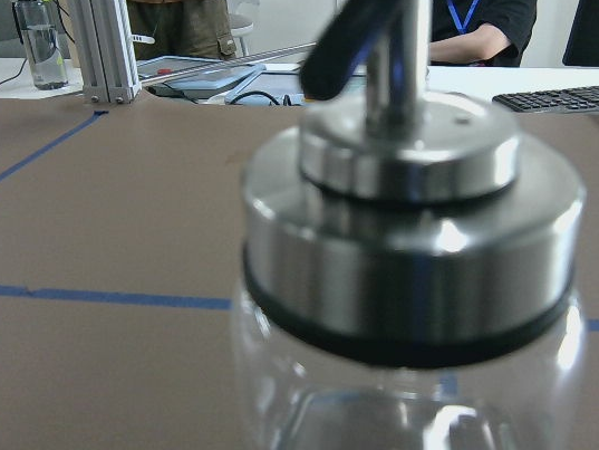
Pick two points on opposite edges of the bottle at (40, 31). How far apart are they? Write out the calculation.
Actual size ≈ 6.6 cm
Edges: (22, 35), (54, 28)
Size in the image = √((54 − 22)² + (35 − 28)²) = 33 px
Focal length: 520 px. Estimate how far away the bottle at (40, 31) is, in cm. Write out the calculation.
Depth = focal length × actual size / size in the image = 520 × 6.6 / 33 = 104.0 cm
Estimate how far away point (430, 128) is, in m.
0.217
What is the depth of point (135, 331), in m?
0.297
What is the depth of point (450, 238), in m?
0.192
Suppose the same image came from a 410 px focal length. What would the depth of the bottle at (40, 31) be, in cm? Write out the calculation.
Depth = focal length × actual size / size in the image = 410 × 6.6 / 33 = 82.0 cm
